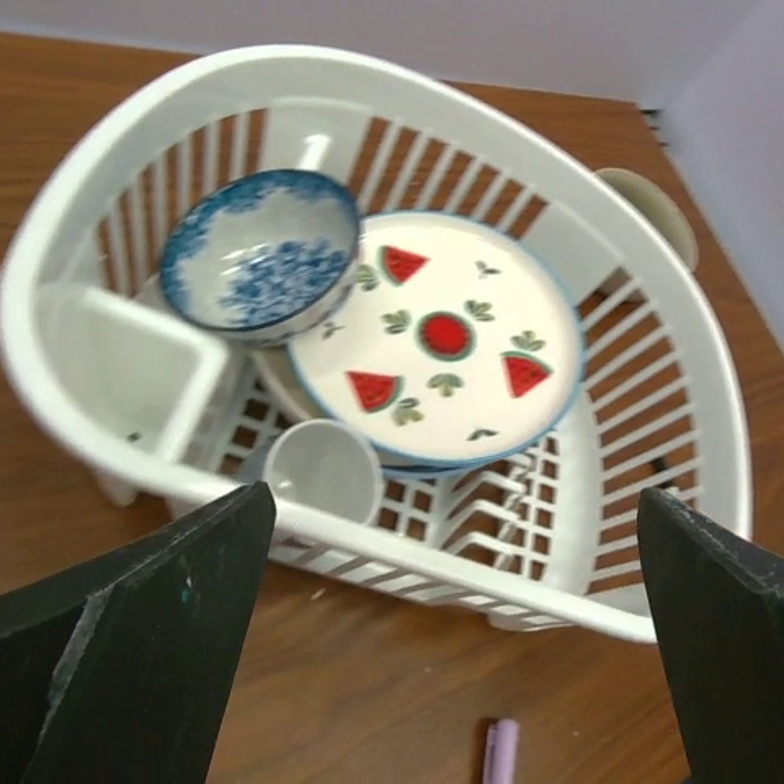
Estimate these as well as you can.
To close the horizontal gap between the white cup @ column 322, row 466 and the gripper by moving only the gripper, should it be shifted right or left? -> left
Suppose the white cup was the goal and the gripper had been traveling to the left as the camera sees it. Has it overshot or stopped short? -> stopped short
